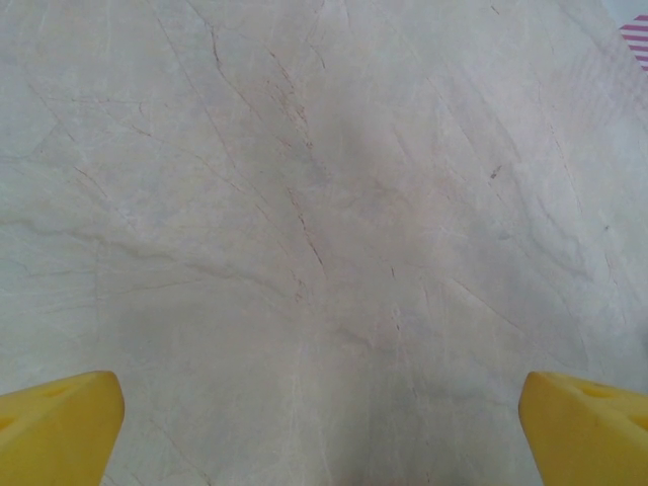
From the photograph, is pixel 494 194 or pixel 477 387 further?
pixel 494 194

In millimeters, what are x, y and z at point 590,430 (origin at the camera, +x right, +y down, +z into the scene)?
(49, 34, 71)

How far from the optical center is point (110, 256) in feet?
0.50

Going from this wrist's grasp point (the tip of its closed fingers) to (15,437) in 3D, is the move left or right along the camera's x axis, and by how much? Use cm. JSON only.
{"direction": "left", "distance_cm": 4.9}

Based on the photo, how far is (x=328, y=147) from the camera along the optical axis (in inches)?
8.08

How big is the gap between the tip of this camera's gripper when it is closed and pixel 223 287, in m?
0.09

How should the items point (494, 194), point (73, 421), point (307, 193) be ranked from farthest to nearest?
point (494, 194)
point (307, 193)
point (73, 421)

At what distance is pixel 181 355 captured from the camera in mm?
155

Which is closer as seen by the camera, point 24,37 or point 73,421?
point 73,421

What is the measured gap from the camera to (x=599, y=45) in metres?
0.35

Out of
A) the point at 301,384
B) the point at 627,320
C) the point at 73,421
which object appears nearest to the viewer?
the point at 73,421

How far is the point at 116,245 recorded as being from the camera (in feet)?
0.50

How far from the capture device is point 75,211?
0.15 m

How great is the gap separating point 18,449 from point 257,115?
161mm

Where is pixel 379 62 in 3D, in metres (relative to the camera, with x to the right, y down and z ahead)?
(0.036, -0.107, 0.234)

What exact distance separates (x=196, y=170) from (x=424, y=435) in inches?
6.48

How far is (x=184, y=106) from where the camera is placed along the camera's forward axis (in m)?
0.18

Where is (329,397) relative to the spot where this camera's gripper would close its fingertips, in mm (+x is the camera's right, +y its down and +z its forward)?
(4, 33, 84)

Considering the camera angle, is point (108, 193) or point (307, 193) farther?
point (307, 193)

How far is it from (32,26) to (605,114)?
396 millimetres

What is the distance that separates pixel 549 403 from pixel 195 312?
12.5 centimetres

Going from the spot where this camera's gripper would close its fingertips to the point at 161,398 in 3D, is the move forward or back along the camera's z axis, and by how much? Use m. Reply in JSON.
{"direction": "forward", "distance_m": 0.056}

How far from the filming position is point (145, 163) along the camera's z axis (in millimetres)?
165

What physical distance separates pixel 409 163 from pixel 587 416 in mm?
173

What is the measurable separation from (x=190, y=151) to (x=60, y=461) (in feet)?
0.43

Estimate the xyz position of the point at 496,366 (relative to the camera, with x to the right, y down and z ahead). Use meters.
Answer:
(0.100, 0.068, 0.221)

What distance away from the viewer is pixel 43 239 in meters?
0.14
